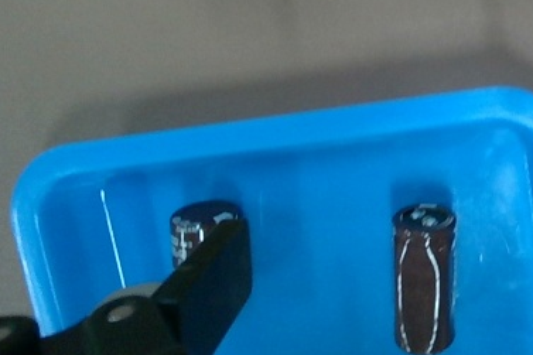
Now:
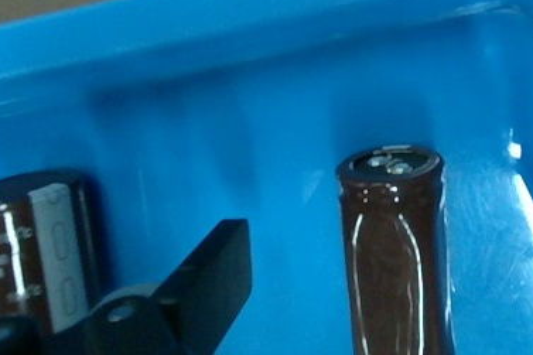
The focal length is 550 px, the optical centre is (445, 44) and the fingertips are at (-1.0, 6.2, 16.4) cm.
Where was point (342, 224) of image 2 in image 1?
[394, 251]
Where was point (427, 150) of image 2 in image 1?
[447, 209]
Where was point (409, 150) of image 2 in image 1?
[436, 208]
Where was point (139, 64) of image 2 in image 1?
[270, 150]
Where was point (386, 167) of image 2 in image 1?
[422, 220]
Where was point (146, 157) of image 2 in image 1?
[272, 198]
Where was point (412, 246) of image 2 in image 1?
[434, 269]
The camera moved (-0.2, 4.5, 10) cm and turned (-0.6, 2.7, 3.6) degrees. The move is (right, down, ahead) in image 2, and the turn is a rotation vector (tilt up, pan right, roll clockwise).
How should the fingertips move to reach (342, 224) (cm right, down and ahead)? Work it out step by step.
Match in image 1: (394, 251)
Lens distortion: small
Corrected for the turn = (394, 251) rotated by (0.6, -2.7, -3.6) degrees = (381, 249)
Parallax in x = 381 − 342 = 39 px
Pixels from centre = 381 − 445 = -64 px
Depth = (focal length × move right − pixels from centre × move ahead) / parallax = (550 × (-0.2) − (-64) × 10) / 39 = (-110 − (-640)) / 39 = 530 / 39 = 13.6 cm
Right of the camera = (x − centre x) × depth / focal length = (342 − 445) × 13.6 / 550 = -2.5 cm
Down from the camera = (y − centre y) × depth / focal length = (224 − 44) × 13.6 / 550 = 4.5 cm
From the fingertips = (right, down, depth) − fingertips = (-2.5, 4.5, 13.6) − (-1.0, 6.2, 16.4) = (-1.5, -1.7, -2.8) cm
Between the fingers? no
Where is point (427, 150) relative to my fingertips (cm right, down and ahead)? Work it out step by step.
Match in image 1: (447, 209)
Lens distortion: small
Corrected for the turn = (447, 209) rotated by (0.6, -2.7, -3.6) degrees = (431, 203)
Parallax in y = 203 − 150 = 53 px
Pixels from centre = 203 − 44 = 159 px
Depth = (focal length × move down − pixels from centre × move ahead) / parallax = (550 × 4.5 − 159 × 10) / 53 = (2475 − 1590) / 53 = 885 / 53 = 16.7 cm
Right of the camera = (x − centre x) × depth / focal length = (427 − 445) × 16.7 / 550 = -0.5 cm
Down from the camera = (y − centre y) × depth / focal length = (150 − 44) × 16.7 / 550 = 3.2 cm
From the fingertips = (right, down, depth) − fingertips = (-0.5, 3.2, 16.7) − (-1.0, 6.2, 16.4) = (0.5, -3.0, 0.3) cm
Between the fingers? no
